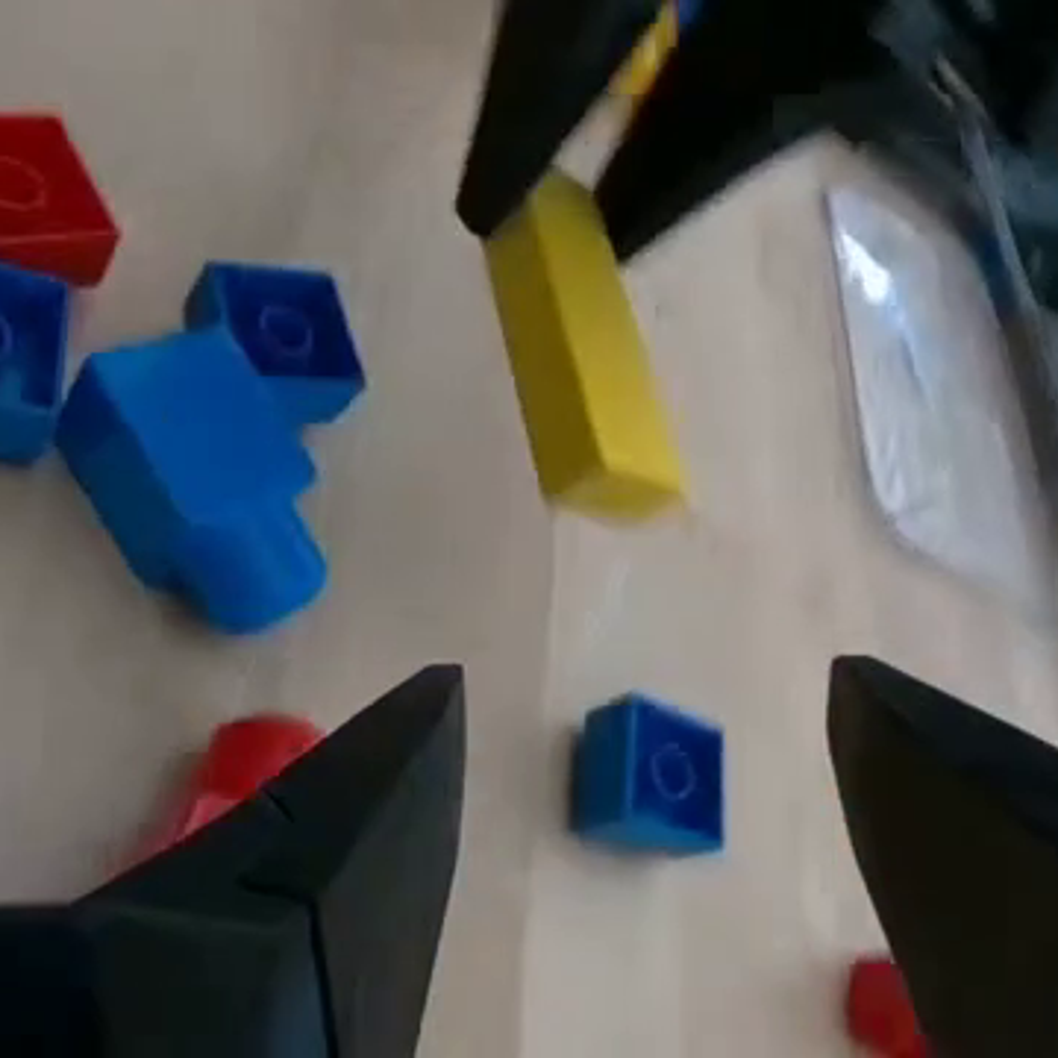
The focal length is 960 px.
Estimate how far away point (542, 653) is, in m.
0.251
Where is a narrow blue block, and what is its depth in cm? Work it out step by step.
Pixel: (265, 304)
Opposite edges: (217, 263), (358, 392)
Span in the image = √((358 - 217)² + (392 - 263)²) = 191 px
Actual span ≈ 4.2 cm
Distance = focal length × actual span / span in the image = 960 × 4.2 / 191 = 21.1 cm
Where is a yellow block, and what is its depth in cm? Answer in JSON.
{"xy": [601, 436], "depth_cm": 15.9}
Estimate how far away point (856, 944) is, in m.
0.279
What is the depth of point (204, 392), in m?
0.186
